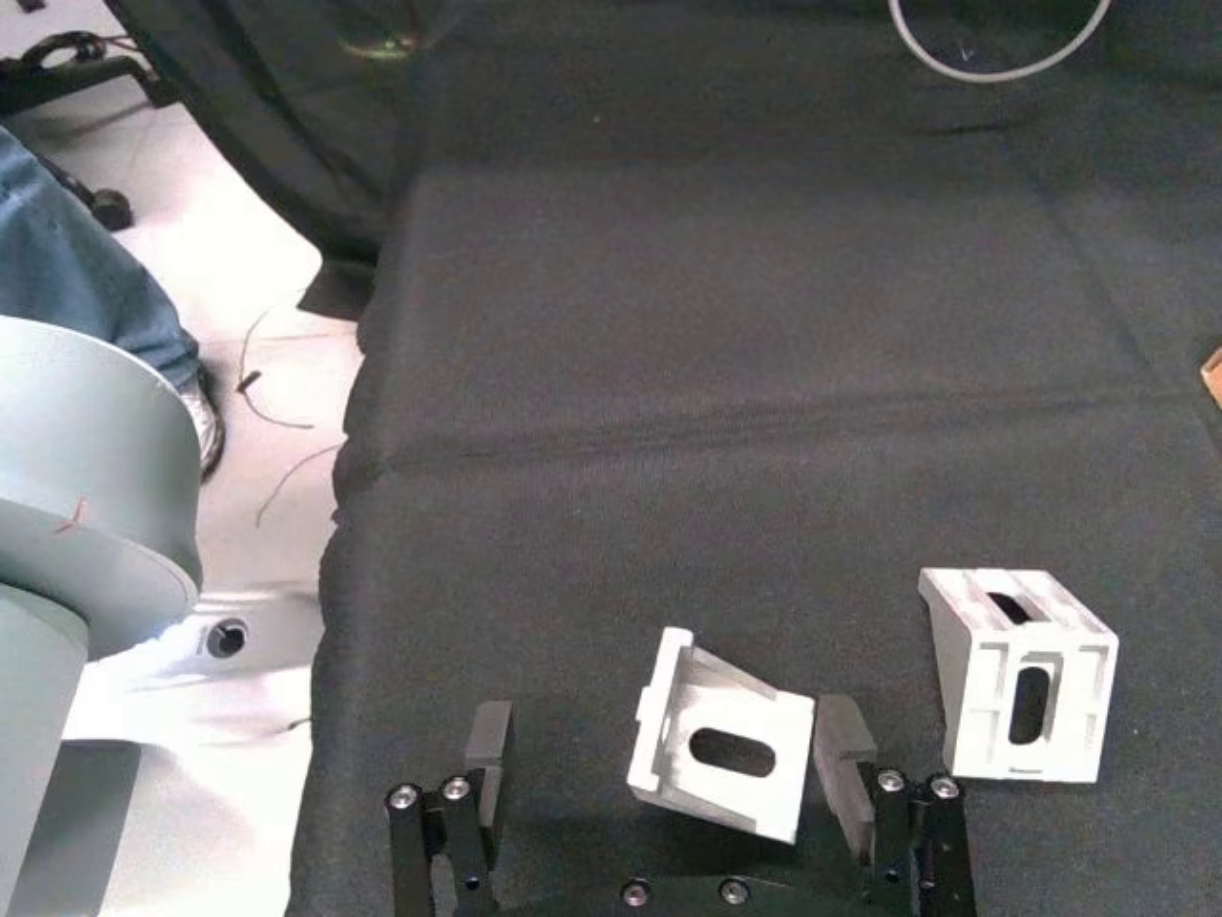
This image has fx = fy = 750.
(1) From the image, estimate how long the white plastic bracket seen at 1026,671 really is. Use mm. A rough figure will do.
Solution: About 53 millimetres, I think.
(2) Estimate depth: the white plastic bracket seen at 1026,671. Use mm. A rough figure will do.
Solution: 181 millimetres or so.
